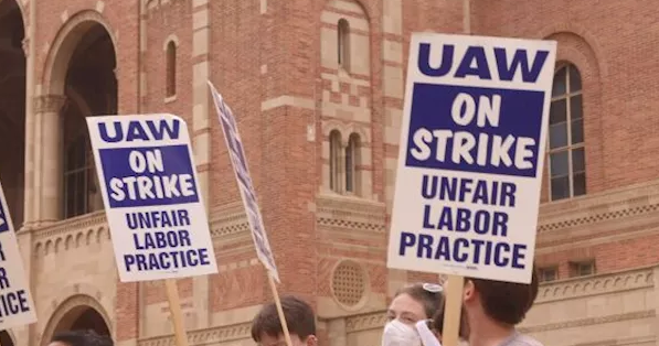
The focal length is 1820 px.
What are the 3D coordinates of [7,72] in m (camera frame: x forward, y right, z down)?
(46.76, -8.27, -2.59)

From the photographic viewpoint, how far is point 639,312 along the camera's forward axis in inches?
1134

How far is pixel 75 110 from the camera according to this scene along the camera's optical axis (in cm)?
4695

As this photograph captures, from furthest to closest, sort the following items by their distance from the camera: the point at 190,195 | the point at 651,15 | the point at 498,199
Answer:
the point at 651,15, the point at 190,195, the point at 498,199

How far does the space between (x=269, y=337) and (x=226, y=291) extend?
26.8m

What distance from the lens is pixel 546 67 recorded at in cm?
650

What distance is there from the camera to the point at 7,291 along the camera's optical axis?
27.2 feet

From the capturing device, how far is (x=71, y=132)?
47136mm

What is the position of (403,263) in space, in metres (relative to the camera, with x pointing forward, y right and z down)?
(6.50, 0.26, 0.33)

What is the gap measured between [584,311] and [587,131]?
6.10 m

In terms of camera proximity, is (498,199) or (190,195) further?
(190,195)

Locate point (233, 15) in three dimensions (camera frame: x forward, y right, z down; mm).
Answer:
(35668, -1881, -3082)

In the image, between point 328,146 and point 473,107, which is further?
point 328,146

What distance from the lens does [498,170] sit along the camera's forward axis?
21.2 ft

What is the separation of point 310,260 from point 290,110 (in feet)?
9.31

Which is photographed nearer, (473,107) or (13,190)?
(473,107)

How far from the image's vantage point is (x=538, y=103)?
256 inches

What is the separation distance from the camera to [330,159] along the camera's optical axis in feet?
114

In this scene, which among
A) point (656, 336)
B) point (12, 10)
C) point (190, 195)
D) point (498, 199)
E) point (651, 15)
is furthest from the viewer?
point (12, 10)

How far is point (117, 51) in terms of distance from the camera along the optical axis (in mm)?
38282

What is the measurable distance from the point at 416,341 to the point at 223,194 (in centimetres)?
2863

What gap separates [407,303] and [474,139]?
0.92 m

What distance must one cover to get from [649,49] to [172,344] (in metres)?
11.1
